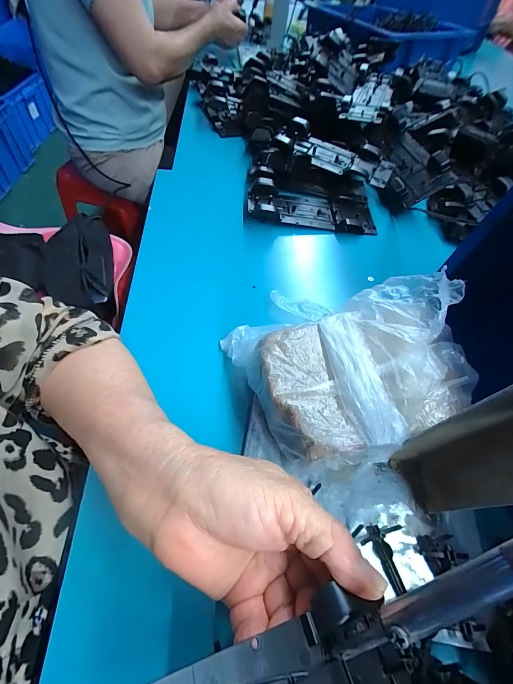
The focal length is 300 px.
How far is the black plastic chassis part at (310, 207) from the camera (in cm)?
45.6
